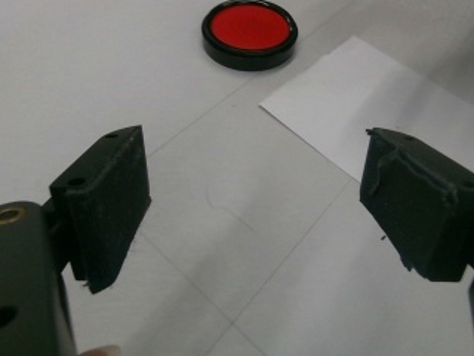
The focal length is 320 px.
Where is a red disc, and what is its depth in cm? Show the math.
Pixel: (248, 25)
Opposite edges: (211, 27), (288, 27)
Apparent size = 288 − 211 = 77 px
True size ≈ 5.5 cm
Distance = focal length × true size ÷ apparent size = 320 × 5.5 ÷ 77 = 22.9 cm
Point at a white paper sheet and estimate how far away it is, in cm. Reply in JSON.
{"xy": [357, 92], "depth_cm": 21.4}
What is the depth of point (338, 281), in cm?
14.7
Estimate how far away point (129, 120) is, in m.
0.19
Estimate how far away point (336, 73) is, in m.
0.22
